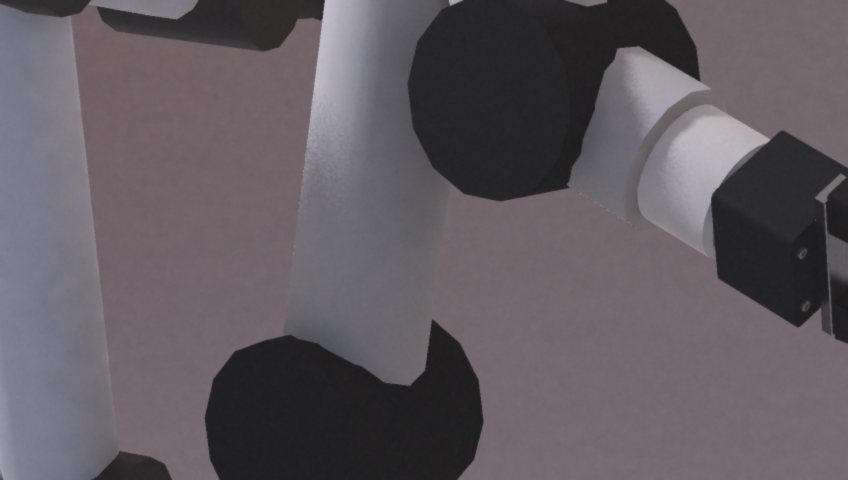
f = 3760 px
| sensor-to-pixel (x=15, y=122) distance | 169 cm |
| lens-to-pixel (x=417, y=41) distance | 163 cm |
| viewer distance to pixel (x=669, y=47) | 164 cm |
